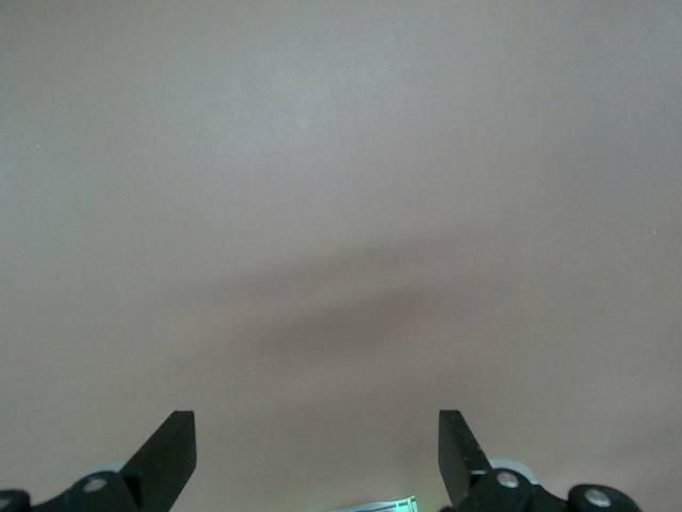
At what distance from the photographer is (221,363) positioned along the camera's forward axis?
23.58 inches

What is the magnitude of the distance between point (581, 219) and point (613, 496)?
568 mm

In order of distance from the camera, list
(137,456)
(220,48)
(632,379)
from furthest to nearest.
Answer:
(632,379), (220,48), (137,456)

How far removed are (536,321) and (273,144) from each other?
0.454 meters

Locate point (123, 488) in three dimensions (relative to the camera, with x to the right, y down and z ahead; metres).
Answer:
(-0.056, 0.057, 0.103)

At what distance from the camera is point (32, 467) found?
2.038 feet

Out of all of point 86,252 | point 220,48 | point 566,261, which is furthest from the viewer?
point 566,261

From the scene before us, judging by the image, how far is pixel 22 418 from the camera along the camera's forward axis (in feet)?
1.976

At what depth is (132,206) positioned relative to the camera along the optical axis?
54.2cm

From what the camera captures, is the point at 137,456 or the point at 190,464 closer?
the point at 137,456

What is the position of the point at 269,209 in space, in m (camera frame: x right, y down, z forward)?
(-0.101, -0.068, 0.553)

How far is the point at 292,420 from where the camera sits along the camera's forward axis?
24.66 inches

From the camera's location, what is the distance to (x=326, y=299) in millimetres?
585

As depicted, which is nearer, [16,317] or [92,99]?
[92,99]

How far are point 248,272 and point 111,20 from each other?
34.8 cm

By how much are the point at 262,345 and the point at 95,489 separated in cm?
50.2

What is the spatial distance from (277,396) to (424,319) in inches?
9.70

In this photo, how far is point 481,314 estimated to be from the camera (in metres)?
0.603

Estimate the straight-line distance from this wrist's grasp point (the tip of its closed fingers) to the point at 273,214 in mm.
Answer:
418

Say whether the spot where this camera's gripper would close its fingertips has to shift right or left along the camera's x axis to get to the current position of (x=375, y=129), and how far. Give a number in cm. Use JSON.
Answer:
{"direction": "right", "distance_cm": 5.1}

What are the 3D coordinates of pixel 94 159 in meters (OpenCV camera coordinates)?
(-0.322, -0.130, 0.527)

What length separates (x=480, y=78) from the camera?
52.9cm

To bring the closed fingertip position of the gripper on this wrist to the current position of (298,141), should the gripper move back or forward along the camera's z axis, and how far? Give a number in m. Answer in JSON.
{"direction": "forward", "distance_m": 0.371}

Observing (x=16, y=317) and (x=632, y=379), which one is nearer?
(x=16, y=317)

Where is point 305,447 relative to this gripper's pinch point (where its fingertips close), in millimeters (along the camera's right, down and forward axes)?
(-50, 227, 474)

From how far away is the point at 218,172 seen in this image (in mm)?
538

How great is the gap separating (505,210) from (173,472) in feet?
1.761
